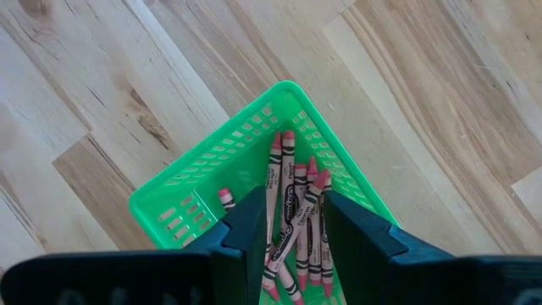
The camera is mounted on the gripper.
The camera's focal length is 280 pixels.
Operator: Range to the green bin at pixel (212, 183) in cm? Return JSON.
Robot: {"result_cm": 20.2}
Operator: The gripper needs to line up with the green bin at pixel (212, 183); what side-to-side move does that take in cm? Return JSON. Use signs: + is left.
Robot: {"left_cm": 5.8}
